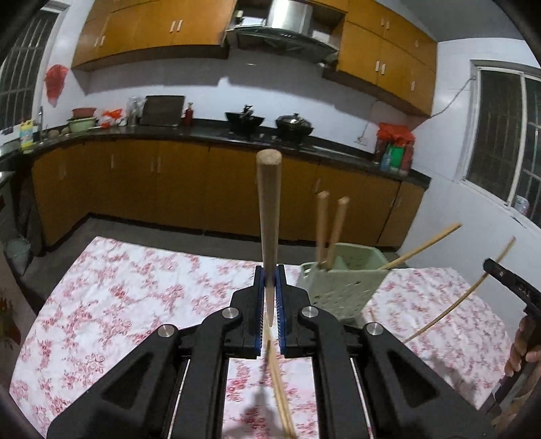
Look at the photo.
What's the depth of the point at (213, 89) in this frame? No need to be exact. 1.6 meters from the camera.
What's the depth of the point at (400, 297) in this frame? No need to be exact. 0.4 meters from the camera.
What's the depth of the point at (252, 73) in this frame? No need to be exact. 1.5 meters from the camera.
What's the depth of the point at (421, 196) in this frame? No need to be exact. 1.6 meters from the camera.
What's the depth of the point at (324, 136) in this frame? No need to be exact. 1.9 meters from the camera.
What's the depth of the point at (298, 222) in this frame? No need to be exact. 1.6 meters from the camera.
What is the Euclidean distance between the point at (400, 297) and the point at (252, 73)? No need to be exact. I get 2.0 meters.
